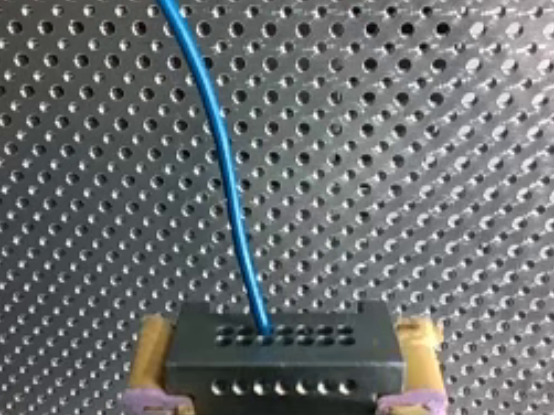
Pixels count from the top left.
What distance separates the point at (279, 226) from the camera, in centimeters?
45.5 cm
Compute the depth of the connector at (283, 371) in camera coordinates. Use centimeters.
11.0 cm
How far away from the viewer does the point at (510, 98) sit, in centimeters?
40.1 cm
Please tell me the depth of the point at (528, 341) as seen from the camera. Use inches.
18.3 in
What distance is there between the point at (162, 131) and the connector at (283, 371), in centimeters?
34.5 cm
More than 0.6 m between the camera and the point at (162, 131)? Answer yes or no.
no
